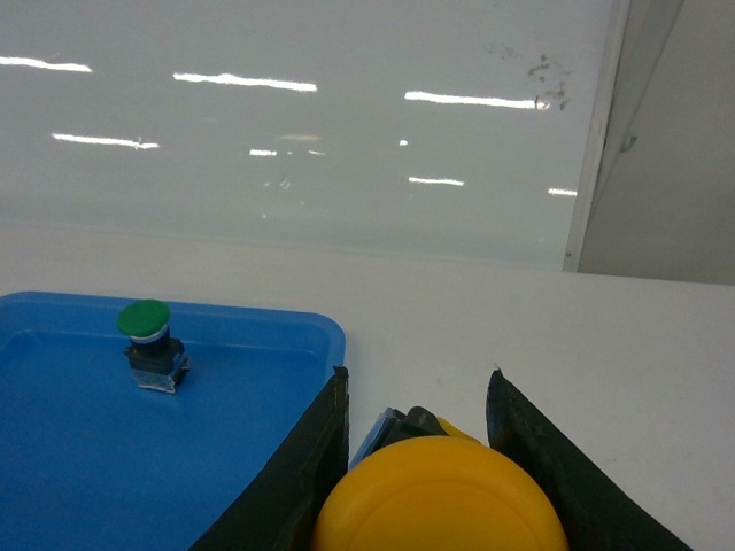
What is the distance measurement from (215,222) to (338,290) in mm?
193

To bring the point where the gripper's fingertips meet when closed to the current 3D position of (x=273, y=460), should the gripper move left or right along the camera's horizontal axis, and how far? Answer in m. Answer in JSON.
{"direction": "left", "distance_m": 0.025}

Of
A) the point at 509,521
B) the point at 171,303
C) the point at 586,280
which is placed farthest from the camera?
the point at 586,280

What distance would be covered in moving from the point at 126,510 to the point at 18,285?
0.307m

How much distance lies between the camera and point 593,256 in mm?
609

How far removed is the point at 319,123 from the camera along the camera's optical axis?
1.745 ft

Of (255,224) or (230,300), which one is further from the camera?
(255,224)

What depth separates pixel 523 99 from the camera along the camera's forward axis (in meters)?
0.527

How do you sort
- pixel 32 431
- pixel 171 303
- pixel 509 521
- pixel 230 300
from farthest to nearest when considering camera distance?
pixel 230 300
pixel 171 303
pixel 32 431
pixel 509 521

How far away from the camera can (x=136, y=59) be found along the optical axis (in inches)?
20.09

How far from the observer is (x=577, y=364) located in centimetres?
44.7

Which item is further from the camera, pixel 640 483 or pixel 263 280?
pixel 263 280

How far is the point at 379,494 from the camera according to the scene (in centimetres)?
6.6

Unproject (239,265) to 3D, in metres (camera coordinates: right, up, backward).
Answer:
(-0.157, 0.027, -0.531)

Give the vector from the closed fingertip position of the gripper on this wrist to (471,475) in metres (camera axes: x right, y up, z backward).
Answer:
(0.005, -0.004, 0.035)

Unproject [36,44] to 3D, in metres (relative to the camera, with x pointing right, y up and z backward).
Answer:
(-0.375, 0.272, -0.510)

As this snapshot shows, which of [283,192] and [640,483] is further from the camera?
[283,192]

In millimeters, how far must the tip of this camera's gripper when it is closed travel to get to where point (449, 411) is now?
308

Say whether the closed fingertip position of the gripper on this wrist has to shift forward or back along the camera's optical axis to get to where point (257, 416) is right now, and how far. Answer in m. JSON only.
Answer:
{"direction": "forward", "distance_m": 0.269}

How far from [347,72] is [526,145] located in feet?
0.729

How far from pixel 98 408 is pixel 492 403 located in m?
0.371

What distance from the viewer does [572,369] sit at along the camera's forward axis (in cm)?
44.3

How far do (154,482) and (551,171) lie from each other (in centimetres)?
51.0

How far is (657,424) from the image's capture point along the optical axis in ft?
1.318

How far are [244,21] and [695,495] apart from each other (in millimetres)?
604

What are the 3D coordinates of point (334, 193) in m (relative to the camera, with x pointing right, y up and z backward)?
(-0.050, 0.116, -0.558)

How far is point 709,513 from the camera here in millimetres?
344
